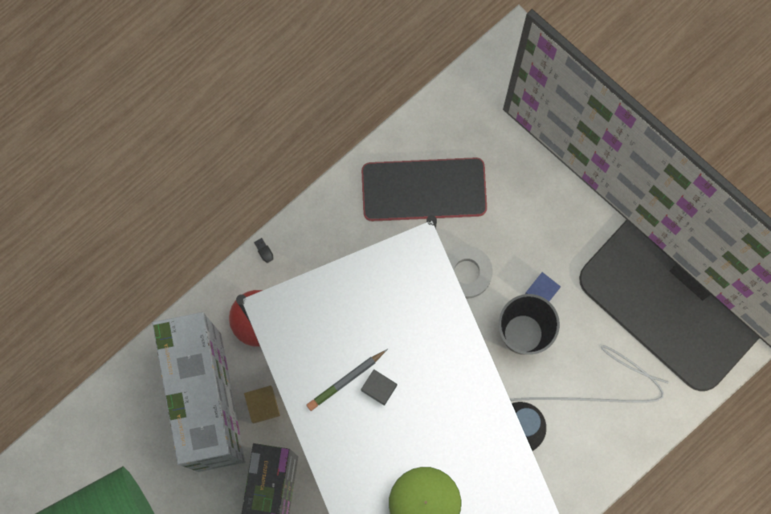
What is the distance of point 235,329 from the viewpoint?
6.803ft

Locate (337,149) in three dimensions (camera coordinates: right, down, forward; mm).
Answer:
(-83, -187, 2980)

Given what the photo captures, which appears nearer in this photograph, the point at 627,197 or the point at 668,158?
the point at 668,158

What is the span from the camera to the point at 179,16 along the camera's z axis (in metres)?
3.022

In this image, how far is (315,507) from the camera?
2.087m

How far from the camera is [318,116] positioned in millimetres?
2990

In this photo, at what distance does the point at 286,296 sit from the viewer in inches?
62.39

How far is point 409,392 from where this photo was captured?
61.78 inches

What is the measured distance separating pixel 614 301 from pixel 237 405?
485 mm

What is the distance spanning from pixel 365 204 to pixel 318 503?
1.232 feet

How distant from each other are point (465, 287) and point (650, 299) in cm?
23.1

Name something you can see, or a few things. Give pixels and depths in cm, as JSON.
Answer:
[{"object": "block", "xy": [379, 387], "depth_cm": 155.0}]

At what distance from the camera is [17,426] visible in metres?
2.903

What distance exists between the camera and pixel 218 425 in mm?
1897

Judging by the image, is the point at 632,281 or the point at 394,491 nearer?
the point at 394,491

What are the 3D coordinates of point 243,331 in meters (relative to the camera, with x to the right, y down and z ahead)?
(-0.172, 0.090, 2.066)

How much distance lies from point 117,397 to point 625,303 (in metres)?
0.640

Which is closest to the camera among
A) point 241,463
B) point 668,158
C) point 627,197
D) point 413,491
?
point 413,491
